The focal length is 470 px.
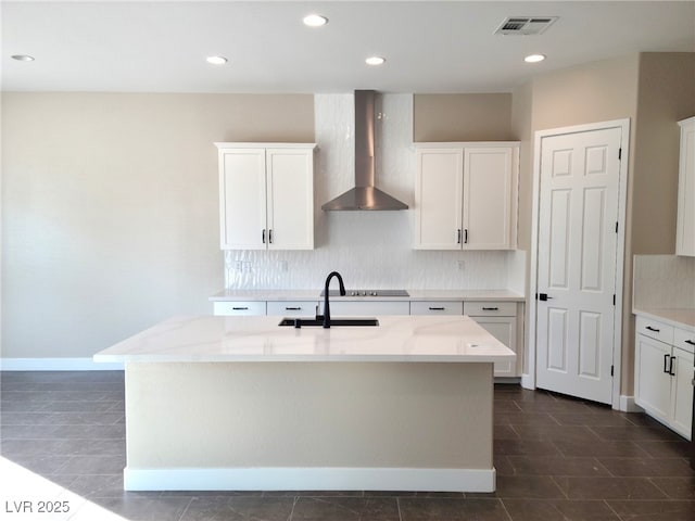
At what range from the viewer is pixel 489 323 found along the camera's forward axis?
4508 millimetres

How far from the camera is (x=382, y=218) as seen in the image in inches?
199

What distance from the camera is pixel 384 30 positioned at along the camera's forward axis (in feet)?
10.8

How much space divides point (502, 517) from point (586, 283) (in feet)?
7.50

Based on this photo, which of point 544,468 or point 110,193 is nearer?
point 544,468

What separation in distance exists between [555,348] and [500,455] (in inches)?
58.6

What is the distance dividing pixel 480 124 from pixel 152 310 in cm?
395

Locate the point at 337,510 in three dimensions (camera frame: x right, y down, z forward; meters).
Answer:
(-0.05, 1.33, 2.52)

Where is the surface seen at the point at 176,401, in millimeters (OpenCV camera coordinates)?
(-971, 799, 2697)

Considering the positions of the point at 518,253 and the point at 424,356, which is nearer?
the point at 424,356

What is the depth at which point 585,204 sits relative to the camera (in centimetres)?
400

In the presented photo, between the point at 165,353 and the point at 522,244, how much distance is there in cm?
349

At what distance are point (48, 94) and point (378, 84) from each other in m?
3.38

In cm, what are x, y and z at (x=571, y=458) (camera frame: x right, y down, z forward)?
(147, 130, 311)

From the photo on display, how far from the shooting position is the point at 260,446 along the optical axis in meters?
2.73

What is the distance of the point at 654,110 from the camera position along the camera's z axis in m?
3.73

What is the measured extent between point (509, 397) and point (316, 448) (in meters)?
2.22

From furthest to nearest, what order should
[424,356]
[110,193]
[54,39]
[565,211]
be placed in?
[110,193] → [565,211] → [54,39] → [424,356]

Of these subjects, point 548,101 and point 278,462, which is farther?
point 548,101

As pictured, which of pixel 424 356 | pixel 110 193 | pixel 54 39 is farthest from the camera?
pixel 110 193

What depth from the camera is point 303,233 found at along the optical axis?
4719 mm

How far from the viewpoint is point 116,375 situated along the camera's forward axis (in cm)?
486

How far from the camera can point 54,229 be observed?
4.96 meters
